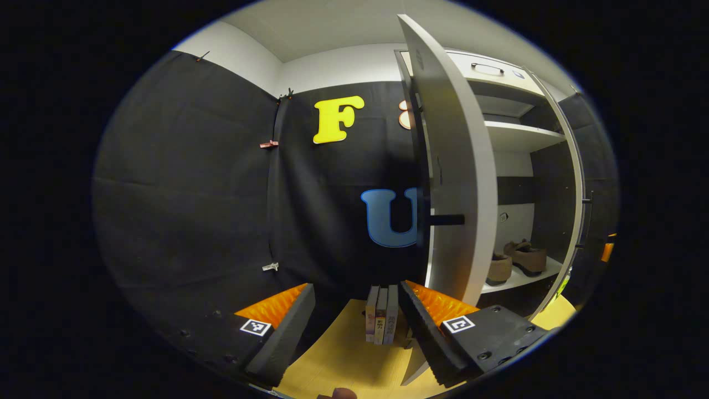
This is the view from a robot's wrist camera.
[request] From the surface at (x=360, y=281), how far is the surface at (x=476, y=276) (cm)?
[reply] 89.3 centimeters.
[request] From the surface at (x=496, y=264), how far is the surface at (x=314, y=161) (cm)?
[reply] 93.1 centimeters.
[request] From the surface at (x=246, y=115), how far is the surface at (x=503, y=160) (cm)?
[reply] 118.5 centimeters.
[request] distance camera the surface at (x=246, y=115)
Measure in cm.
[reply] 67.0 centimeters.
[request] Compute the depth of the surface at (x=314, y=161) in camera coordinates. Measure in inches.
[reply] 36.0 inches.
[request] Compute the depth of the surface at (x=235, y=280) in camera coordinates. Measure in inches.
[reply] 22.6 inches.
